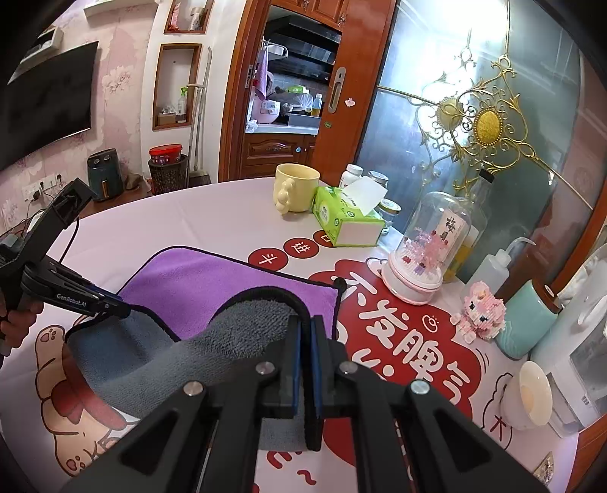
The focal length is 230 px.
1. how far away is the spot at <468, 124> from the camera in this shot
0.344 meters.
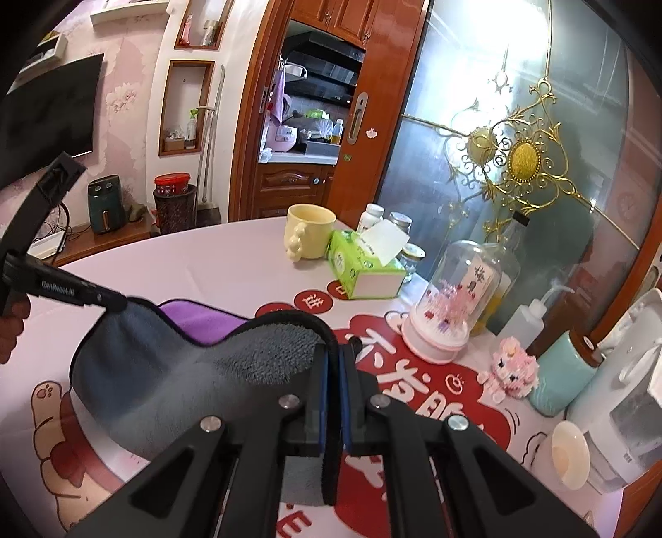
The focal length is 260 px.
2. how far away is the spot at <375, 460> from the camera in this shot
0.215 meters.
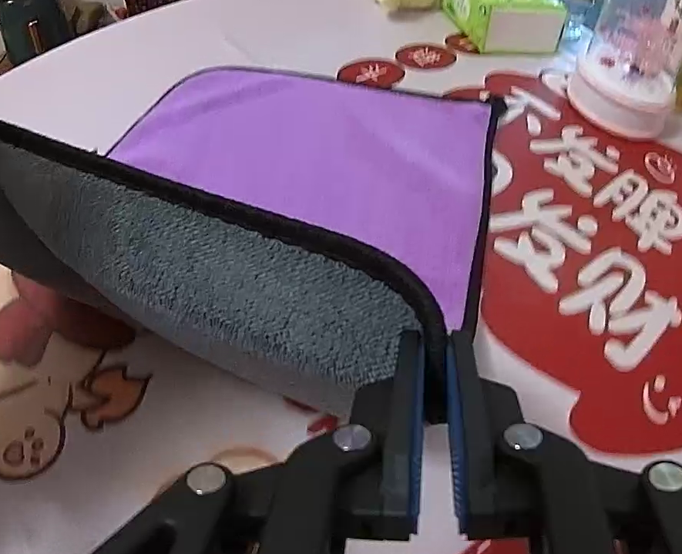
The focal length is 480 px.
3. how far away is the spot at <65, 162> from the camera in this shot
0.167 meters.
